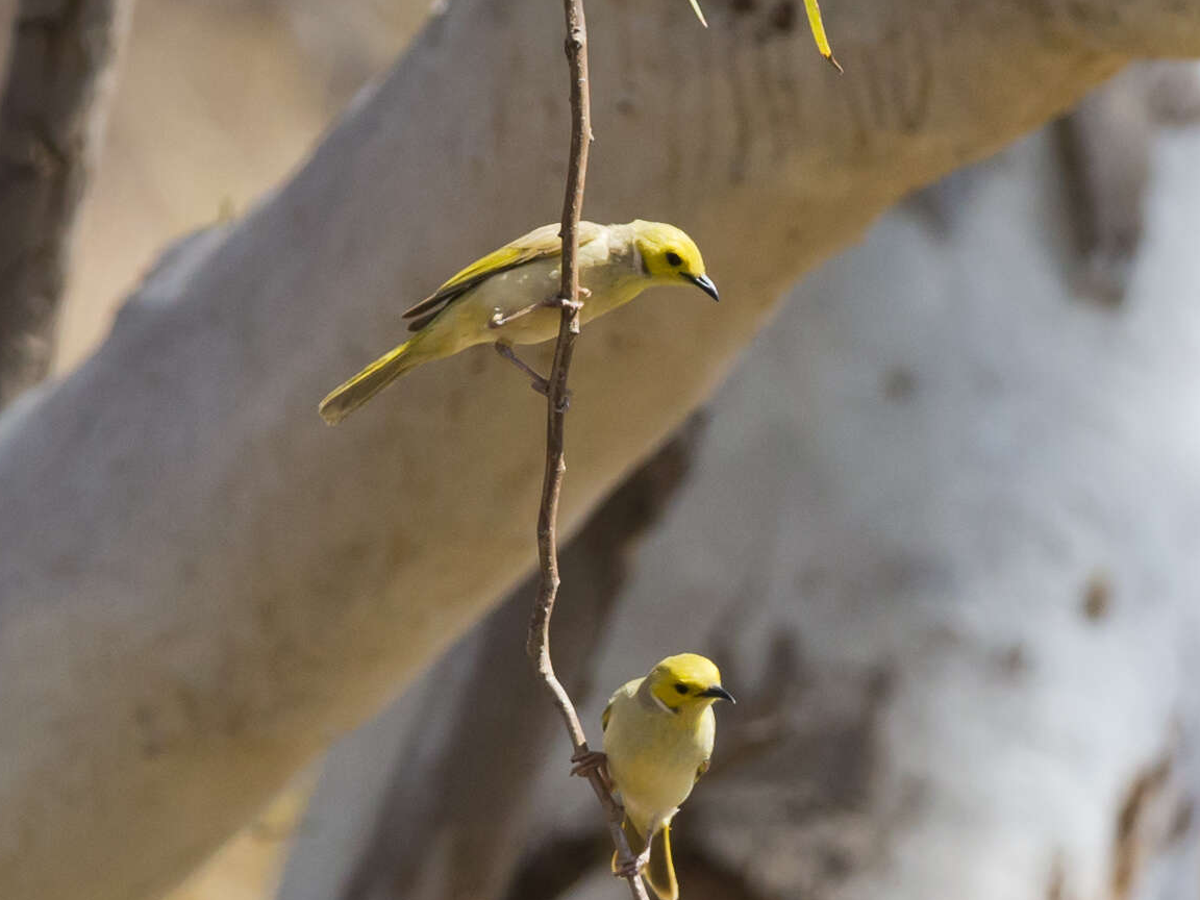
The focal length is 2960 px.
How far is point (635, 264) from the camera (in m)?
1.04
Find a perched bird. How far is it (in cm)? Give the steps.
Pixel: (528, 299)
Opposite edges: (319, 405), (683, 234)
Apparent span = sqrt((683 - 319)**2 + (405 - 234)**2) = 402 px
Physical span ~ 14.5 cm
Distance from the camera = focal length * physical span / apparent span = 2960 * 14.5 / 402 = 106.8 cm
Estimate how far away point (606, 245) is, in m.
1.04
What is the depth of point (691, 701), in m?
1.02
